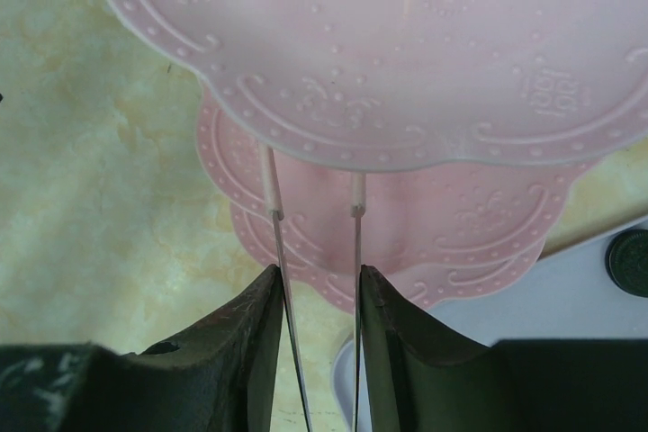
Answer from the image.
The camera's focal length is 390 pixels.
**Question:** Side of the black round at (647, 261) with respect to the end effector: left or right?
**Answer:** right

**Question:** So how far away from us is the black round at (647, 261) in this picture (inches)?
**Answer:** 10.2 in

